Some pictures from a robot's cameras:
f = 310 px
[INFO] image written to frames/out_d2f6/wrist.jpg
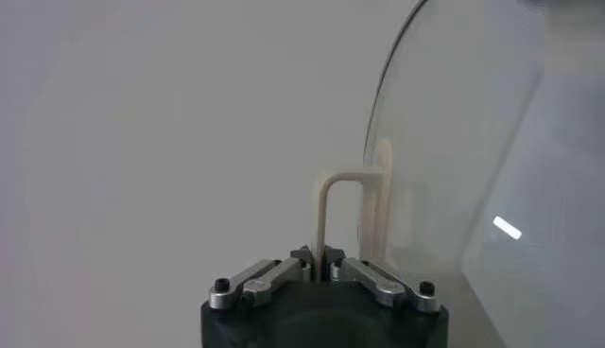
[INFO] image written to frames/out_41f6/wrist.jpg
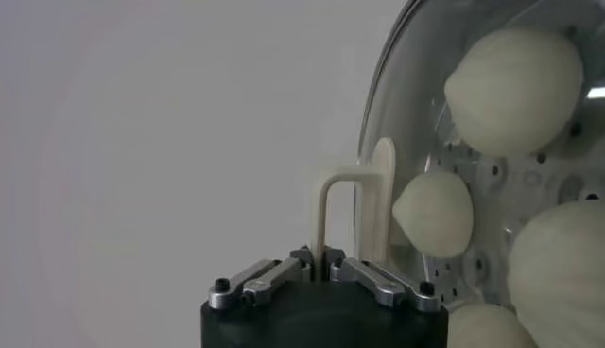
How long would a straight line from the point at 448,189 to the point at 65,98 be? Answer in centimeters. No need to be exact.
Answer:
About 50 centimetres.
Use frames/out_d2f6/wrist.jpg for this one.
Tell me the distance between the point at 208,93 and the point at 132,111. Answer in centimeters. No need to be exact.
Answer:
Approximately 14 centimetres.
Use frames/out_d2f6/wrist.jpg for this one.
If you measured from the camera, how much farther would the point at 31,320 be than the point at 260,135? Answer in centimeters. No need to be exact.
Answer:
I'd say 13 centimetres.
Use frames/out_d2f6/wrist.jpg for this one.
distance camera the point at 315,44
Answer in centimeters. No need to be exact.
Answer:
I'd estimate 47 centimetres.
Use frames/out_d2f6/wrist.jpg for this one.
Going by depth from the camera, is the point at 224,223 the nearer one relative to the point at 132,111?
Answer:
no
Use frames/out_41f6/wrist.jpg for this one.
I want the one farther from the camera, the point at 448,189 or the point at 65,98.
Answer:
The point at 65,98 is the farther one.
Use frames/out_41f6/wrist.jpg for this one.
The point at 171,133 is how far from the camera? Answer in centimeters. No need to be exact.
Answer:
45 centimetres, roughly.
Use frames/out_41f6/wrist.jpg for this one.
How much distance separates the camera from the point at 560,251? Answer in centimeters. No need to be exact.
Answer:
13 centimetres from the camera.
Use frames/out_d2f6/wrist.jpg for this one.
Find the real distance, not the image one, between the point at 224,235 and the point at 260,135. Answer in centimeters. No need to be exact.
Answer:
Estimated: 22 centimetres.
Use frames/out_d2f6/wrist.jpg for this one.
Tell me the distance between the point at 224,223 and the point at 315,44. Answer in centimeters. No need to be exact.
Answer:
I'd say 36 centimetres.
